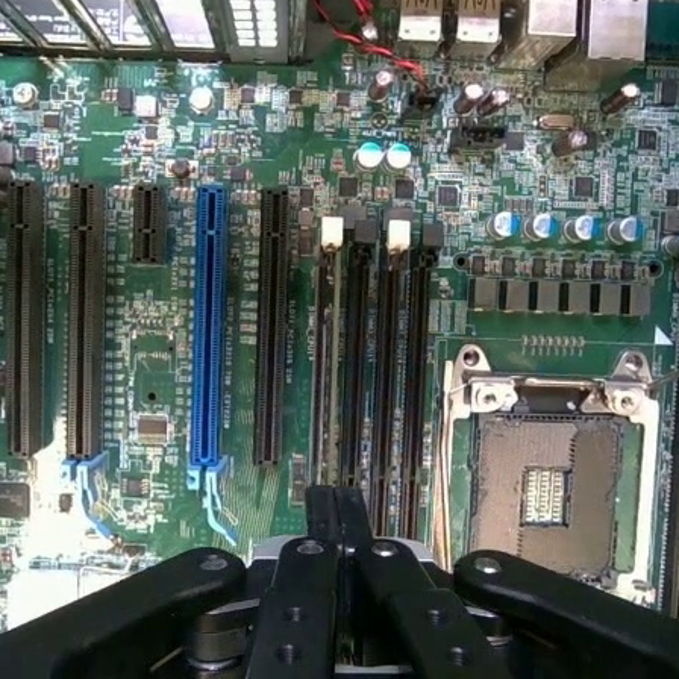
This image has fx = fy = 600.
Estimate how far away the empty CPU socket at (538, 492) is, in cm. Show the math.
Real size ≈ 4.9 cm
Endpoints: (474, 489), (614, 497)
Size in the image = √((614 - 474)² + (497 - 489)²) = 140 px
Distance = focal length × real size / size in the image = 600 × 4.9 / 140 = 21.0 cm
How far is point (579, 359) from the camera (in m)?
0.202
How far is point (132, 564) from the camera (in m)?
0.205
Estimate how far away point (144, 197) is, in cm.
19.3
